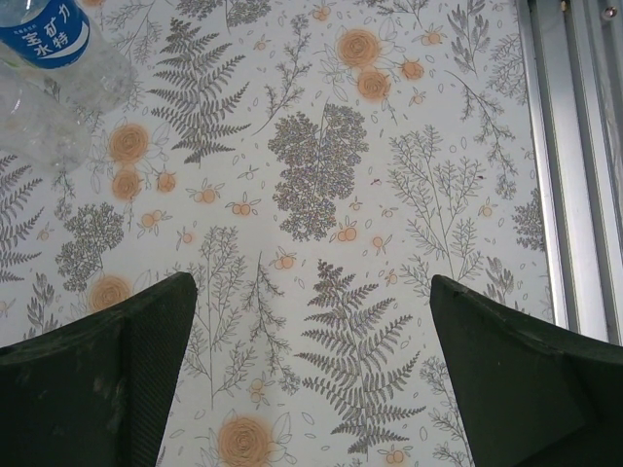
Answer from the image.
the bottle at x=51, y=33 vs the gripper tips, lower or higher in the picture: higher
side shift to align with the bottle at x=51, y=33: 190 millimeters to the left
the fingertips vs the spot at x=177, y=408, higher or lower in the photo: higher
